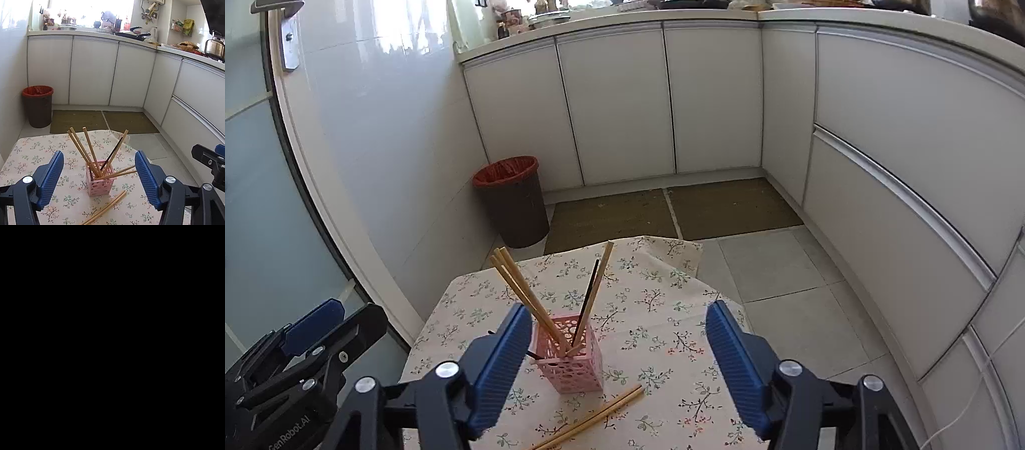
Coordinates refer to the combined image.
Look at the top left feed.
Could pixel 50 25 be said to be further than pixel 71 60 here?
Yes

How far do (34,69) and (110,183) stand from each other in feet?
3.67

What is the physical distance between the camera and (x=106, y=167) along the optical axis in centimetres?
38.0

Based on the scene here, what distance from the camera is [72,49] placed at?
1.03m

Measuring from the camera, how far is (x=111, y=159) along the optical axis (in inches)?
15.09

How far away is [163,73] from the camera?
1.16 metres

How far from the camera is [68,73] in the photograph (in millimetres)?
1129

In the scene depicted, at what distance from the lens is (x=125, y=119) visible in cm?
139.2

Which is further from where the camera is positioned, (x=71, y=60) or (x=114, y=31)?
(x=114, y=31)

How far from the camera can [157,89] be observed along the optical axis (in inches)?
49.26

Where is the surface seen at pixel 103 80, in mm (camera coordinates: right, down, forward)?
(-76, -298, 1253)

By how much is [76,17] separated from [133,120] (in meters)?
1.45

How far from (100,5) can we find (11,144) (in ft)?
6.09

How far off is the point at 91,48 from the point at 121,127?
2.486ft

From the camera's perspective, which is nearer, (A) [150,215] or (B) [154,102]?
(A) [150,215]

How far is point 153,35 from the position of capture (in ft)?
4.95

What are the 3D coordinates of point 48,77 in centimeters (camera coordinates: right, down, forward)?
(-56.8, -32.3, 109.0)
